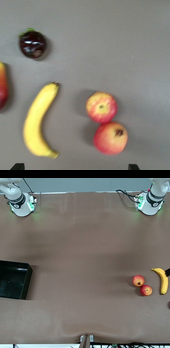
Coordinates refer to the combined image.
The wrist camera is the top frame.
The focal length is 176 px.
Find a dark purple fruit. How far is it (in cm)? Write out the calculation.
Pixel: (33, 44)
Opposite edges: (21, 51), (43, 36)
Size in pixels = sqrt((43 - 21)^2 + (51 - 36)^2) = 27 px
True size ≈ 5.9 cm
Depth = focal length * true size / size in pixels = 176 * 5.9 / 27 = 38.5 cm
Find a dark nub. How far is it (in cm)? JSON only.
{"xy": [120, 132], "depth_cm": 38.4}
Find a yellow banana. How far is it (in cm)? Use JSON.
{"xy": [38, 121], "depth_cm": 41.3}
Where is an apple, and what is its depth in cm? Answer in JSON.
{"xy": [101, 106], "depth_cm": 38.2}
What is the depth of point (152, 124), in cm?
45.7
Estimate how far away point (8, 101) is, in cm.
43.7
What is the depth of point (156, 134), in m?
0.46
